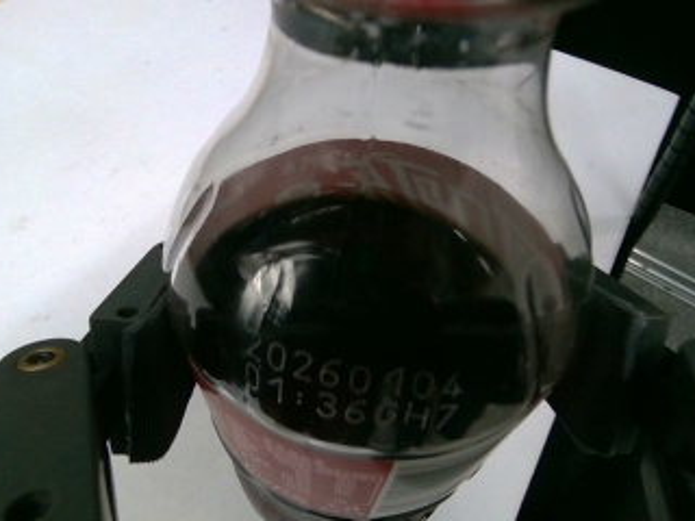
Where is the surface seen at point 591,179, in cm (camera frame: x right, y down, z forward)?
(15.6, -5.2, 31.0)

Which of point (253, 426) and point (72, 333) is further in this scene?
point (72, 333)

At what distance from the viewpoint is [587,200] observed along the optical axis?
298 millimetres

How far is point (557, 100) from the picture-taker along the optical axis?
1.192 ft

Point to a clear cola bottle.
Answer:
(372, 302)

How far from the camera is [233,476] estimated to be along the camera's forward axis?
0.611ft

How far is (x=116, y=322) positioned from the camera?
0.072 m

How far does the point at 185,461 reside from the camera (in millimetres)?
188

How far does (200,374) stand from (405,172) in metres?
0.046

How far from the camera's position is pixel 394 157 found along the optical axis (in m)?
0.063

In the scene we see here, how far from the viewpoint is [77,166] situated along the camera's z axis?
27.6 centimetres

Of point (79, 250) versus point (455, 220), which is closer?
point (455, 220)

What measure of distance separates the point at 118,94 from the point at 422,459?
335mm

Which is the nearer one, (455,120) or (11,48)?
(455,120)

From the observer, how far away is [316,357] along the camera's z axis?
6.5cm

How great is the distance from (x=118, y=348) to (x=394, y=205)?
0.049 m

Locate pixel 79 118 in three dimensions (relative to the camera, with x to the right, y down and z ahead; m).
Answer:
(-0.177, -0.094, 0.301)
